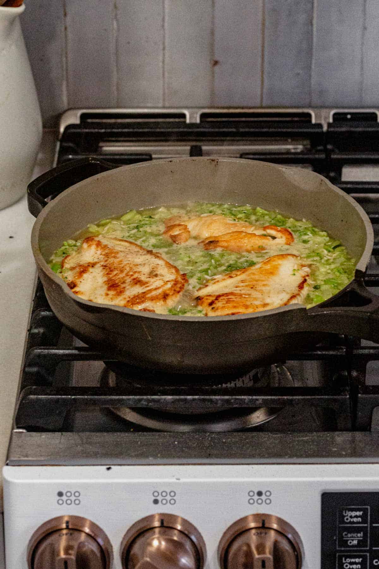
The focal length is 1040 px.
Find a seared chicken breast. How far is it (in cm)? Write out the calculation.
Position in the image: (226, 234)
Endpoints: (166, 227), (292, 241)
Apparent size = sqrt((292 - 166)**2 + (241 - 227)**2) = 127 px
Physical size ~ 11.9 cm
Depth = focal length * physical size / apparent size = 1040 * 11.9 / 127 = 97.4 cm
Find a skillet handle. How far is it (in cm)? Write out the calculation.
Position in the image: (62, 181)
Endpoints: (28, 199), (103, 160)
Apparent size = sqrt((103 - 28)**2 + (199 - 160)**2) = 85 px
Physical size ~ 8.1 cm
Depth = focal length * physical size / apparent size = 1040 * 8.1 / 85 = 99.1 cm
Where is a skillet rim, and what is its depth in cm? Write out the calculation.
Position in the image: (195, 318)
Endpoints: (33, 250), (371, 239)
Apparent size = sqrt((371 - 33)**2 + (250 - 239)**2) = 338 px
Physical size ~ 26.4 cm
Depth = focal length * physical size / apparent size = 1040 * 26.4 / 338 = 81.2 cm
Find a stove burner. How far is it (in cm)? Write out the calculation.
Position in the image: (204, 414)
Endpoints: (114, 412), (293, 383)
Apparent size = sqrt((293 - 114)**2 + (412 - 383)**2) = 181 px
Physical size ~ 14.5 cm
Depth = focal length * physical size / apparent size = 1040 * 14.5 / 181 = 83.3 cm
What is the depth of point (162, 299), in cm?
86.2
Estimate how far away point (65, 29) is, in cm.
124.3
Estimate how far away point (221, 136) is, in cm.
120.2
